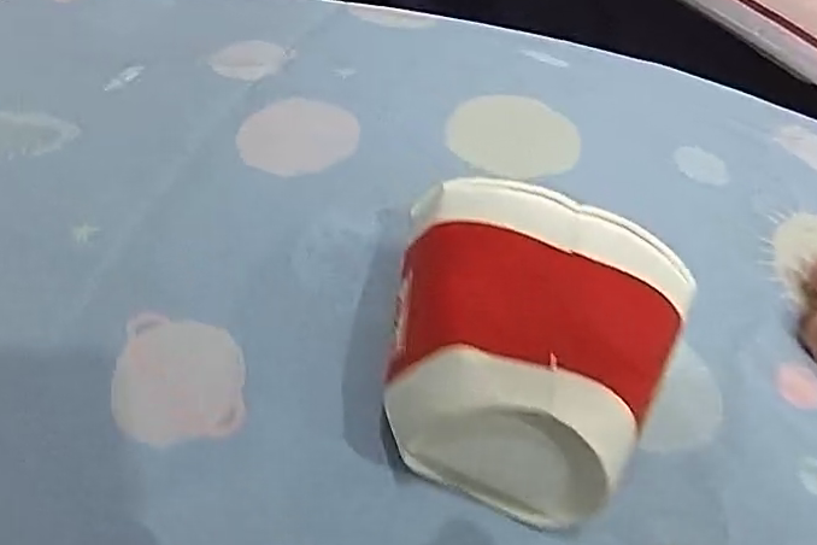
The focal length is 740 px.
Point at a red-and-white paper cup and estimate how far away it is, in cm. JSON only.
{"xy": [539, 311], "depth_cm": 18.2}
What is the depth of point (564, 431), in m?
0.158
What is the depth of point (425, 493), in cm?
18.5
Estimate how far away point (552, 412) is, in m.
0.158
